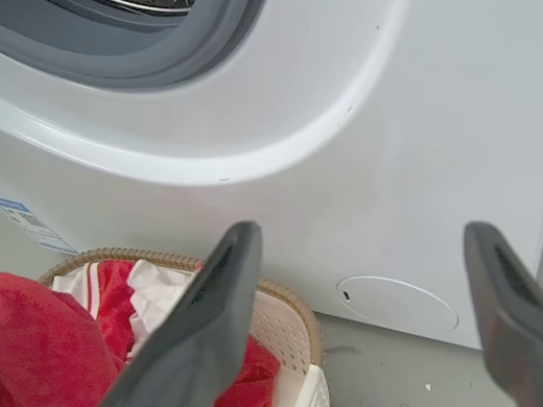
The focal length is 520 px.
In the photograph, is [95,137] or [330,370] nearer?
[95,137]

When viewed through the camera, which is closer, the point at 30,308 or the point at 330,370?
the point at 30,308

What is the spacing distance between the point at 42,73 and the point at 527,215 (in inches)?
14.62

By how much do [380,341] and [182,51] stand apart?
0.36 m

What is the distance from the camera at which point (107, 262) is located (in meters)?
0.52

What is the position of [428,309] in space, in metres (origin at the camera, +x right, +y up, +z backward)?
(0.139, -0.094, -0.437)

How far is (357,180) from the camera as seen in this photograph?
328mm

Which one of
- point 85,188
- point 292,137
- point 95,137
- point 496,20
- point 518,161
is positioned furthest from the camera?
point 85,188

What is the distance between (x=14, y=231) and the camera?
803mm

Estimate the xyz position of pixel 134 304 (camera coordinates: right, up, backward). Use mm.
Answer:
(-128, -95, -506)

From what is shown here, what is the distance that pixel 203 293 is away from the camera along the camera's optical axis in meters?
0.09

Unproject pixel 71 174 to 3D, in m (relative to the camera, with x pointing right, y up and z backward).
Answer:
(-0.179, 0.026, -0.492)

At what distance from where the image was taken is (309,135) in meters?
0.33

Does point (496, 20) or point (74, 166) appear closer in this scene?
point (496, 20)

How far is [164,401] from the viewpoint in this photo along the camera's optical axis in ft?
0.23

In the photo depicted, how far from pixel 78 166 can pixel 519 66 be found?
1.240ft

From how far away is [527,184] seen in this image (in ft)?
0.89

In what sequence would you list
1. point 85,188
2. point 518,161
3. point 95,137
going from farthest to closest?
point 85,188, point 95,137, point 518,161

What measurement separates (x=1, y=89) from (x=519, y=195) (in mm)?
422

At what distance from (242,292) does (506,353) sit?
47 mm

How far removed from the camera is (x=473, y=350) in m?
0.49

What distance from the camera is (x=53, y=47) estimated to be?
1.282ft

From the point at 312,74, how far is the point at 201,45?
0.231ft
